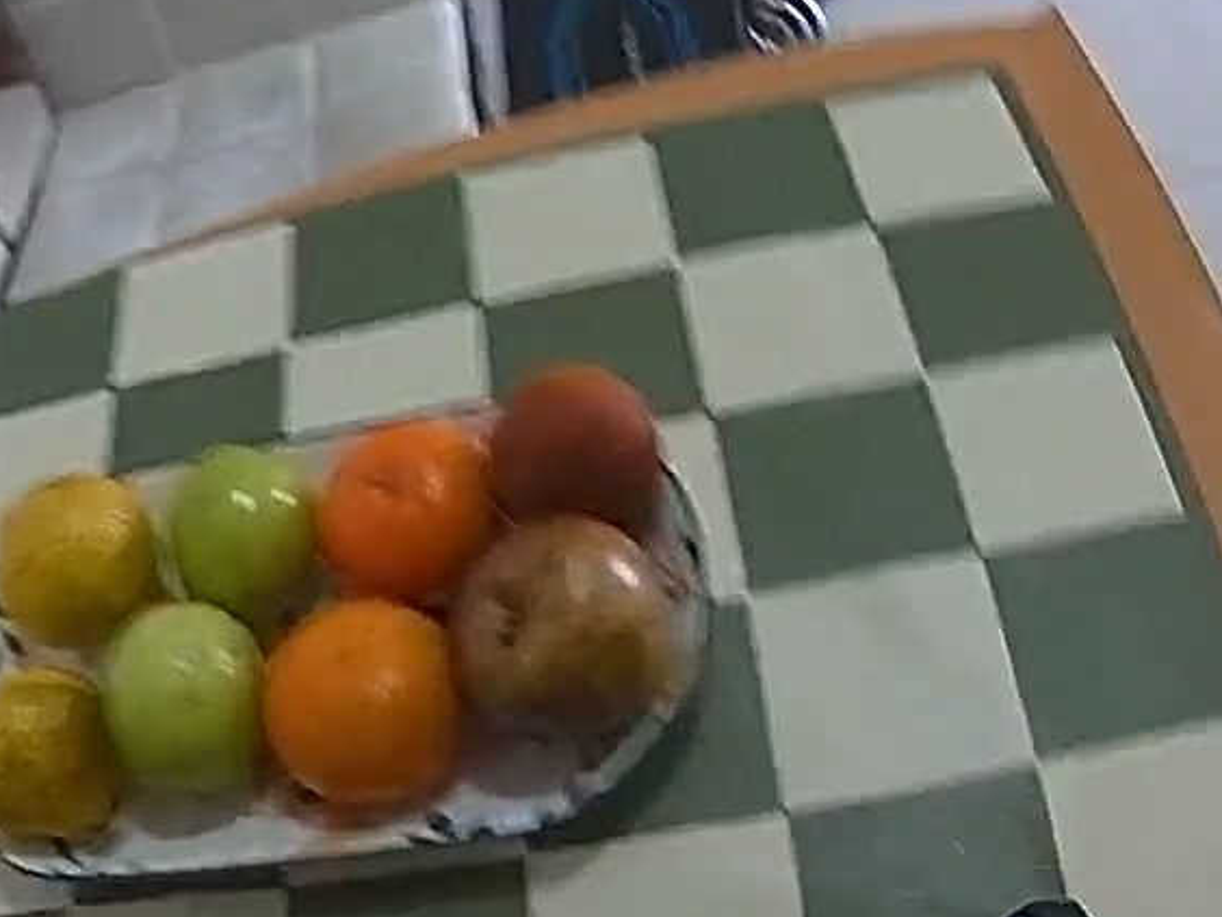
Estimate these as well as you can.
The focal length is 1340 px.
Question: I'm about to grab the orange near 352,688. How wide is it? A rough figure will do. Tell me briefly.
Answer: Something like 2 inches.

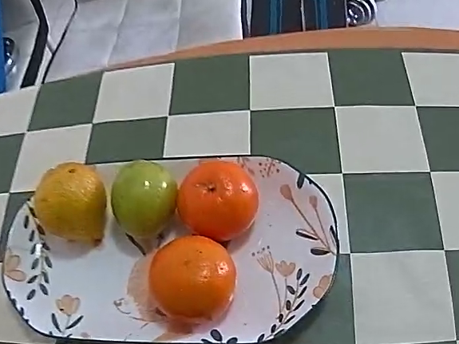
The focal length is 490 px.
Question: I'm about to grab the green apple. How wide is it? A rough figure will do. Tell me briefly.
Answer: Something like 2 inches.

